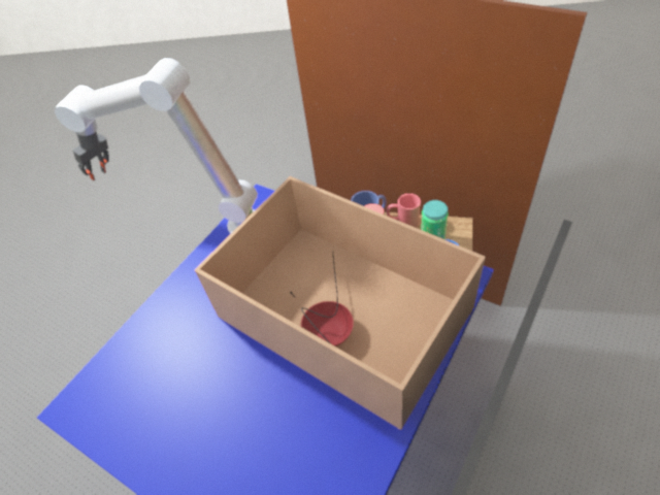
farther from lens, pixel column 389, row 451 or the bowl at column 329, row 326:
bowl at column 329, row 326
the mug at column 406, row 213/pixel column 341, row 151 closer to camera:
mug at column 406, row 213
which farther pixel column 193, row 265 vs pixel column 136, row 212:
pixel column 136, row 212
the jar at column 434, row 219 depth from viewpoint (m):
1.40
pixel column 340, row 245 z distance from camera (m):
1.54
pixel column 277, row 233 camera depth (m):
1.51
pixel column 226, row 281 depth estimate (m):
1.38
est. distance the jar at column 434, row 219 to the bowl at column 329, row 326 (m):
0.42
